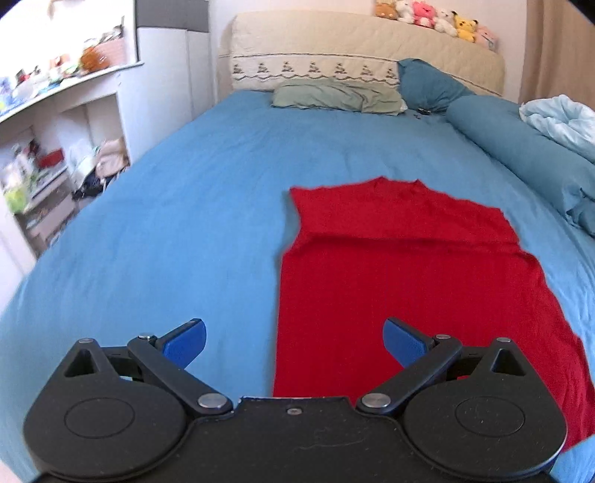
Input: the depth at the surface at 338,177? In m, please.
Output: 0.56 m
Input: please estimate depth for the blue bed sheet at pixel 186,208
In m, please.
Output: 0.46 m
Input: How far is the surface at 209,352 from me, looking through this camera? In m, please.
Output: 0.26 m
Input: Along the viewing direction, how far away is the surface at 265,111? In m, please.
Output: 1.03 m
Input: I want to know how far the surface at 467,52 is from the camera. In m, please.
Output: 1.11 m
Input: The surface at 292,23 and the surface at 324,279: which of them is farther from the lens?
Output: the surface at 292,23
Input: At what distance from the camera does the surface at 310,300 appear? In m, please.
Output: 0.31 m
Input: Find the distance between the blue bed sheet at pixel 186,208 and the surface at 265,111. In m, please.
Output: 0.78 m
